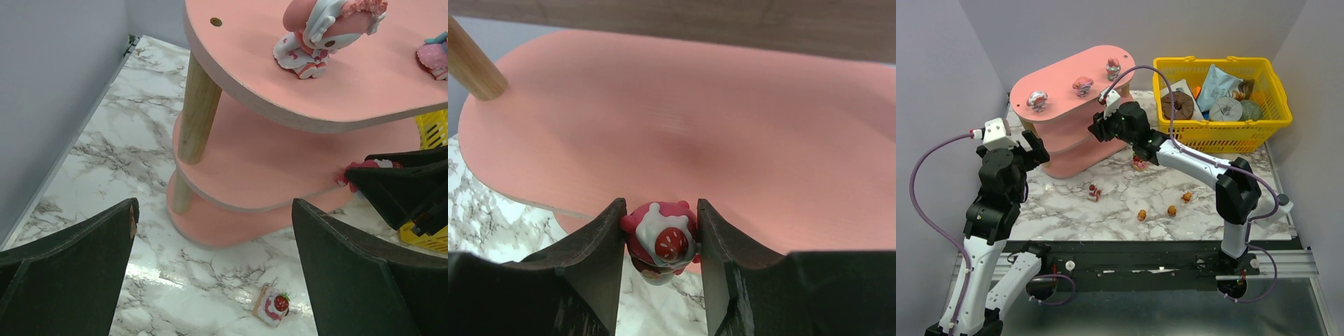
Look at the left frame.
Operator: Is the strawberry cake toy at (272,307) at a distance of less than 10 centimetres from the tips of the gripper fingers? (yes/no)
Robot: No.
